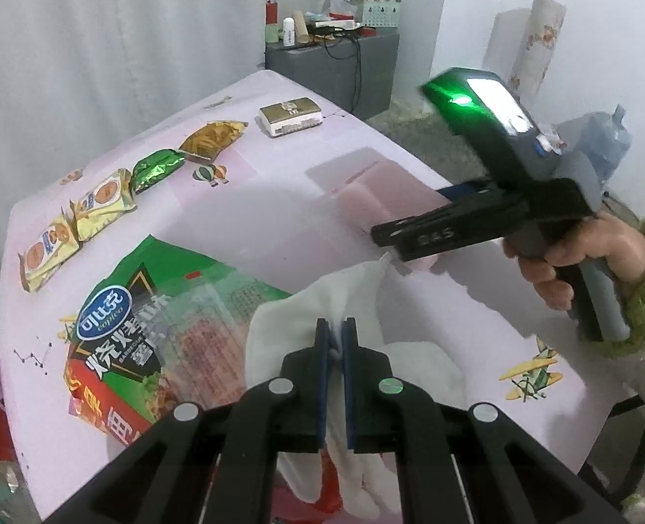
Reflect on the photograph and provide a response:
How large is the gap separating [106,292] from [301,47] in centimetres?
94.9

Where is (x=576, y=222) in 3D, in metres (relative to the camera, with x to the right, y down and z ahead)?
(0.135, -0.020, 0.120)

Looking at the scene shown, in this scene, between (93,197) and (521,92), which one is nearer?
(93,197)

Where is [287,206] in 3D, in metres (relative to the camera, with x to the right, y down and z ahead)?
(-0.036, -0.057, 0.307)

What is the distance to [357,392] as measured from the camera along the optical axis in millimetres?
80

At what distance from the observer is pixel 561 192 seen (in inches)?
4.39

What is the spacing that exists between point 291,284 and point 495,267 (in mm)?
195

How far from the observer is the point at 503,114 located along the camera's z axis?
0.417 feet

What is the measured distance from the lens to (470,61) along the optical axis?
47.67 inches

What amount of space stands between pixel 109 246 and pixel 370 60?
3.660 ft

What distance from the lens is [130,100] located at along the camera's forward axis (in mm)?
698

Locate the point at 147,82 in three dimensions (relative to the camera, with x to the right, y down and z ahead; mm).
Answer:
(-539, -533, 689)

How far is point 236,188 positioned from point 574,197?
0.311 m

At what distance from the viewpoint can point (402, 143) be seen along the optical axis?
1151 mm

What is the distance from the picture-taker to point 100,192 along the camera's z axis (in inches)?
11.73

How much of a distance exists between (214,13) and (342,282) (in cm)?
96.3

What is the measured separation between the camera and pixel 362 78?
3.370ft

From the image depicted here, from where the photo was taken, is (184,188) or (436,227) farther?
(184,188)

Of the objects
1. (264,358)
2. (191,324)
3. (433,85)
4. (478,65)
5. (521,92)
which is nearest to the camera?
(264,358)

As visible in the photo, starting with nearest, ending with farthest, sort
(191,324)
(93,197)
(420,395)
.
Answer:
(420,395) → (191,324) → (93,197)

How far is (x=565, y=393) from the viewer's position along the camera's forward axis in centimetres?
18.6

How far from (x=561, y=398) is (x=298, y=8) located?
135.3 centimetres

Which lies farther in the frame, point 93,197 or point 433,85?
point 93,197
